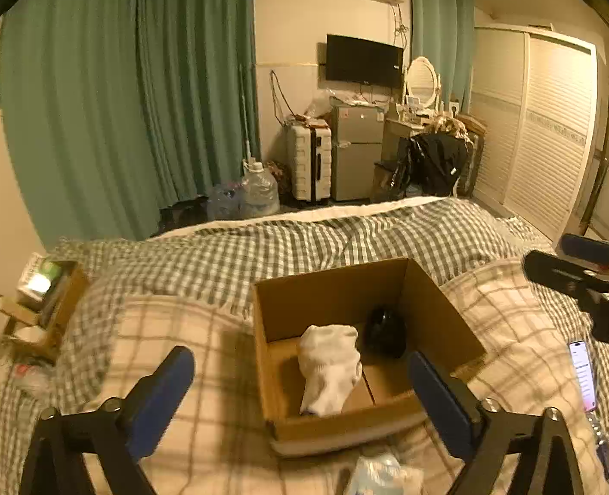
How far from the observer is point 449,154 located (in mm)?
1252

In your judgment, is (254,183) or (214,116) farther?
(214,116)

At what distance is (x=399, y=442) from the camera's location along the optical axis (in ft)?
0.733

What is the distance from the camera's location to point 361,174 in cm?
204.2

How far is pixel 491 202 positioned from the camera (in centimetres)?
222.2

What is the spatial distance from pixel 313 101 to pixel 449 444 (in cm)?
231.7

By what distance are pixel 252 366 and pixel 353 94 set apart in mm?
2314

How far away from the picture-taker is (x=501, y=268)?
37.3cm

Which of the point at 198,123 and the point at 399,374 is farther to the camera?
the point at 198,123

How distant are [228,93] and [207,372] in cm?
216.9

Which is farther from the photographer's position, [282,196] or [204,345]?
[282,196]

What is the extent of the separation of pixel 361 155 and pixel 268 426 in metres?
2.044

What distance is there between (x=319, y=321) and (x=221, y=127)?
2086 mm

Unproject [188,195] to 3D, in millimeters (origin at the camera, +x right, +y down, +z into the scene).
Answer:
(-1024, -479, 2170)

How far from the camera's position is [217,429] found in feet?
0.666

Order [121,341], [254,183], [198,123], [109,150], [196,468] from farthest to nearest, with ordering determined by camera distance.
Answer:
[198,123]
[254,183]
[109,150]
[121,341]
[196,468]

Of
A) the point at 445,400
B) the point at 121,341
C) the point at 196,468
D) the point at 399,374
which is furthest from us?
the point at 399,374

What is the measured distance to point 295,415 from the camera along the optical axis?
10.08 inches

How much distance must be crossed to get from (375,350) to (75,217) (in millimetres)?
1139

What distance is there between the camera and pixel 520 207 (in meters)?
1.875

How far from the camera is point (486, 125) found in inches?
80.68

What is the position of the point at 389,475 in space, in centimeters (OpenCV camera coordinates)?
(8.1, 20.6, 16.6)

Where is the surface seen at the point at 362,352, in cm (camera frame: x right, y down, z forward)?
(7.8, 13.9, 33.0)
